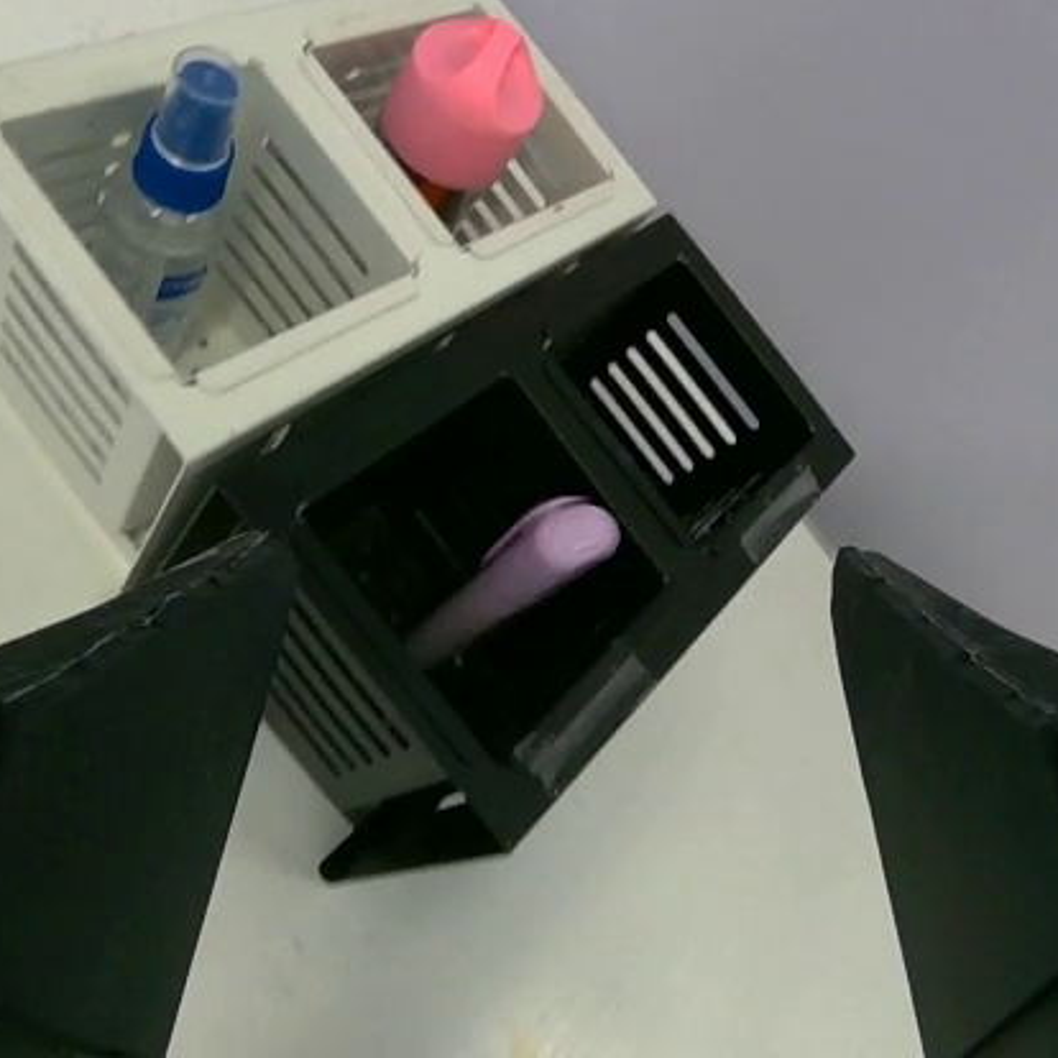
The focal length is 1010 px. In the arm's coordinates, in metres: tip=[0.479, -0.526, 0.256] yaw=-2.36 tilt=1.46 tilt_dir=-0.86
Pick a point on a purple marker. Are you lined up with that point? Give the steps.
Purple marker: pixel (571, 532)
Going straight down, the gripper lands at: (195, 826)
Gap right in the picture ≈ 0.051 m
Gap up in the picture ≈ 0.057 m
Picture right, in the arm's axes = (cos(yaw), sin(yaw)) = (cos(-2.36), sin(-2.36)) = (-0.710, -0.704)
Picture up, in the arm's axes = (-sin(yaw), cos(yaw)) = (0.704, -0.710)
Move = gap right × picture right + gap up × picture up = 0.051 × (-0.710, -0.704) + 0.057 × (0.704, -0.710) = (0.004, -0.076) m
New position = tip + move = (0.479, -0.526) + (0.004, -0.076) = (0.483, -0.602) m
Distance to move = √(0.004² + (-0.076)²) = 0.076 m
Lined up (within 0.02 m)? 0.076 ≥ 0.02, so no
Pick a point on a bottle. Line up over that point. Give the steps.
Bottle: pixel (162, 241)
Going straight down, the gripper lands at: (195, 826)
Gap right in the picture ≈ -0.061 m
Gap up in the picture ≈ 0.123 m
Picture right, in the arm's axes = (cos(yaw), sin(yaw)) = (cos(-2.36), sin(-2.36)) = (-0.710, -0.704)
Picture up, in the arm's axes = (-sin(yaw), cos(yaw)) = (0.704, -0.710)
Move = gap right × picture right + gap up × picture up = -0.061 × (-0.710, -0.704) + 0.123 × (0.704, -0.710) = (0.130, -0.044) m
New position = tip + move = (0.479, -0.526) + (0.130, -0.044) = (0.609, -0.570) m
Distance to move = √(0.130² + (-0.044)²) = 0.137 m
Lined up before the move (within 0.02 m)? 0.137 ≥ 0.02, so no
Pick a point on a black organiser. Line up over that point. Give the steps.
Black organiser: pixel (622, 382)
Going straight down, the gripper lands at: (195, 826)
Gap right in the picture ≈ 0.103 m
Gap up in the picture ≈ 0.159 m
Picture right, in the arm's axes = (cos(yaw), sin(yaw)) = (cos(-2.36), sin(-2.36)) = (-0.710, -0.704)
Picture up, in the arm's axes = (-sin(yaw), cos(yaw)) = (0.704, -0.710)
Move = gap right × picture right + gap up × picture up = 0.103 × (-0.710, -0.704) + 0.159 × (0.704, -0.710) = (0.039, -0.185) m
New position = tip + move = (0.479, -0.526) + (0.039, -0.185) = (0.518, -0.711) m
Distance to move = √(0.039² + (-0.185)²) = 0.189 m
Lined up before the move (within 0.02 m)? 0.189 ≥ 0.02, so no
